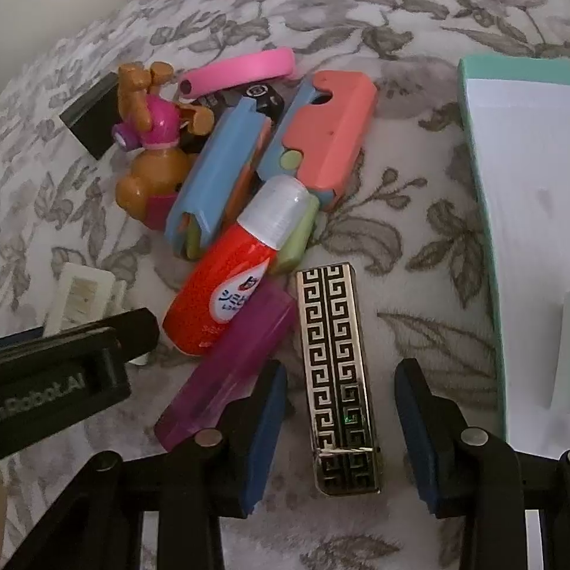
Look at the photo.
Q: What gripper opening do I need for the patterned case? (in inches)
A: 0.8 inches
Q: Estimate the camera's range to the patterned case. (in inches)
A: 4.7 inches
